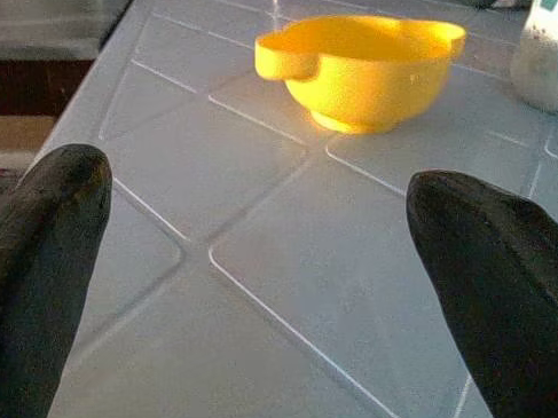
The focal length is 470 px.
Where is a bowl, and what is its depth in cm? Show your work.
Position in the image: (364, 69)
Edges: (258, 74), (447, 74)
Apparent size = 447 − 258 = 189 px
True size ≈ 10.9 cm
Depth = focal length × true size / apparent size = 470 × 10.9 / 189 = 27.1 cm
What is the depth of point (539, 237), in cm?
6.9
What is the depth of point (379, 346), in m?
0.162
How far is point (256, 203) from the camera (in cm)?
23.2
